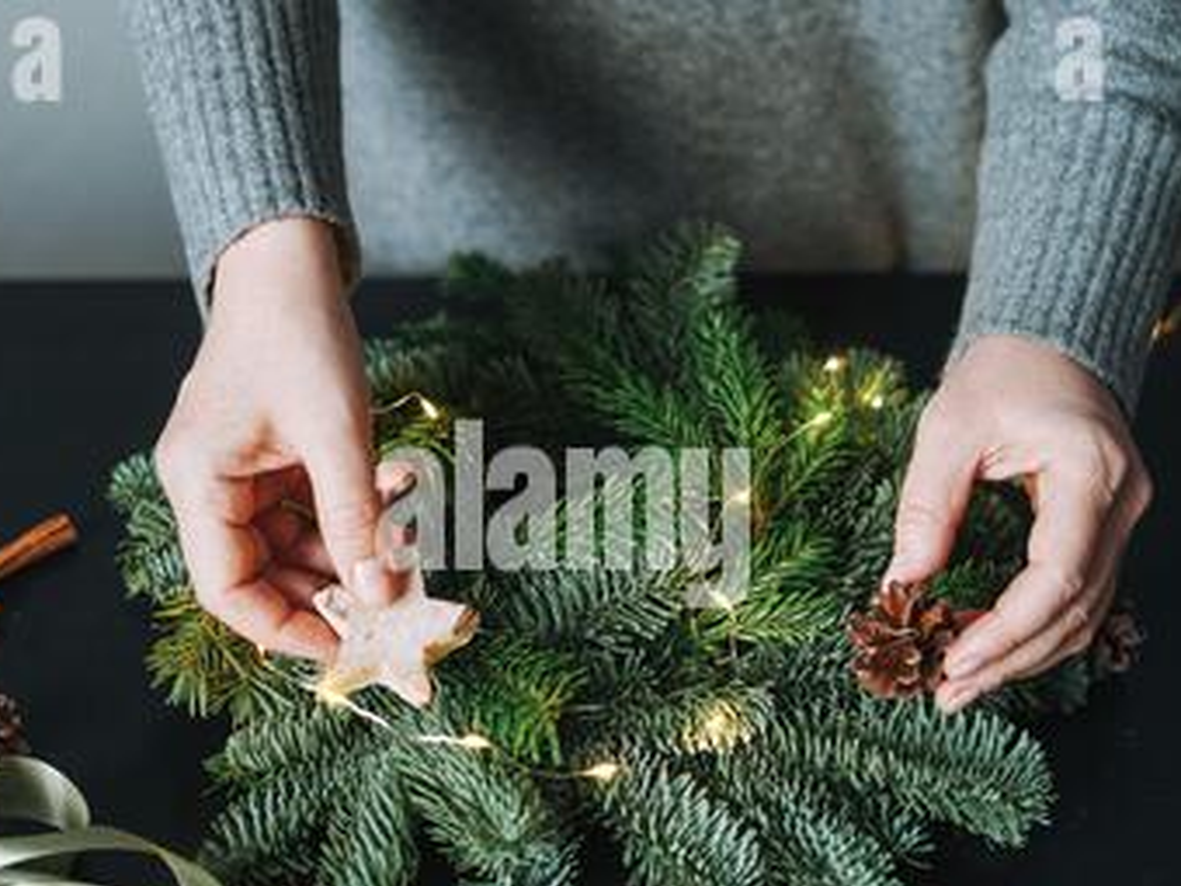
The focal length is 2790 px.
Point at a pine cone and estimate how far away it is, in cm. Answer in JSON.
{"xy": [901, 641], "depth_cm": 99.3}
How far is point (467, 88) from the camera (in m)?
1.296
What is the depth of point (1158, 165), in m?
1.097
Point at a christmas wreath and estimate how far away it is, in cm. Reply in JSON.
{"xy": [626, 651], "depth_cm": 103.3}
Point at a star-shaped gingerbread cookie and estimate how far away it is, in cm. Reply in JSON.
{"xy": [394, 641], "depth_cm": 99.1}
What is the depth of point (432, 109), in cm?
130.7
